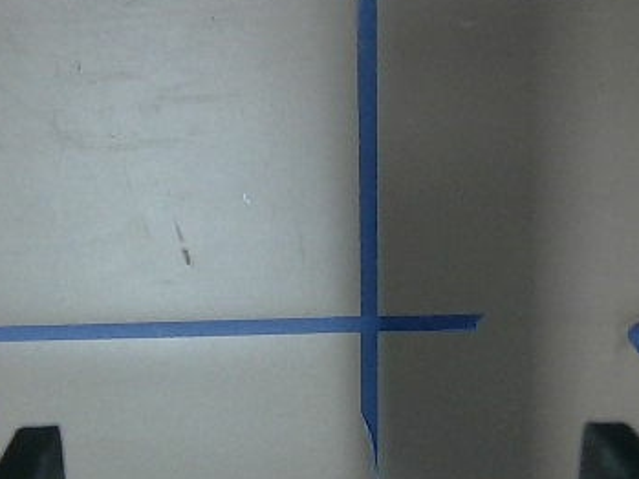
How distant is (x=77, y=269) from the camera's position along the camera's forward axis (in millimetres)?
469

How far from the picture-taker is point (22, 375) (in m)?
0.487

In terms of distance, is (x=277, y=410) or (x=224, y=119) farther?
(x=277, y=410)

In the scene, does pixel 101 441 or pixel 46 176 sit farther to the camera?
pixel 101 441

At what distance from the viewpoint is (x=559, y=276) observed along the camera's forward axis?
47.2 centimetres

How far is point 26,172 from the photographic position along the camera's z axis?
453 millimetres

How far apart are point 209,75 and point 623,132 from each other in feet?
0.706

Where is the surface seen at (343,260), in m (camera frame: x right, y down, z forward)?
(0.013, 0.012, 0.470)

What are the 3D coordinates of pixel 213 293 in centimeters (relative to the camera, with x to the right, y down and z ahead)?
(-6.0, 3.0, 47.4)

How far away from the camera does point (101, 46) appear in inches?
17.11

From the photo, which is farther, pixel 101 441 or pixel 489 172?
pixel 101 441

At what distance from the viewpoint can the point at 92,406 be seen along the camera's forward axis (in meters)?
0.494

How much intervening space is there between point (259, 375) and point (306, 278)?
0.214 feet

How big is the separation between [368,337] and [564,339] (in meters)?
0.107

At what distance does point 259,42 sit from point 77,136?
109mm

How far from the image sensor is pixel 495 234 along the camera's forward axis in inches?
18.34

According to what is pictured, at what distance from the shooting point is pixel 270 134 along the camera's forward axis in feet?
1.474

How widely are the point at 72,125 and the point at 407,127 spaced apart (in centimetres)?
17.8

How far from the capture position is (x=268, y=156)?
1.484 ft

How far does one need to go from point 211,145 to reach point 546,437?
0.253 meters

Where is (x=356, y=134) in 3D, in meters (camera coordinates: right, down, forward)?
(0.019, -0.055, 0.450)
